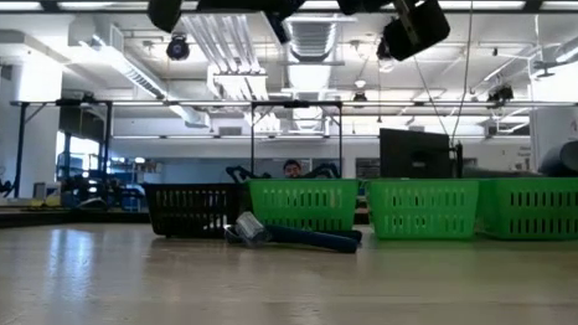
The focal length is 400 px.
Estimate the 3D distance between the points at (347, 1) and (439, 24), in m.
0.12
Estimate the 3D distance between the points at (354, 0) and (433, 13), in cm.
10.6
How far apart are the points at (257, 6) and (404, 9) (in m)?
0.14
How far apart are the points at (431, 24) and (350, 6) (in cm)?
11.1
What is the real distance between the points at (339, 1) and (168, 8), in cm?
22.0
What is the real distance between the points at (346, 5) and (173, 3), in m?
0.22
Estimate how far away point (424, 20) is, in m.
0.38
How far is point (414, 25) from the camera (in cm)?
38.2
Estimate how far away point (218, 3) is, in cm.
33.6
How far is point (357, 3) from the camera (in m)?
0.43
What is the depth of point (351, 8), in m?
0.44
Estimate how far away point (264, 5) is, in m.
0.34
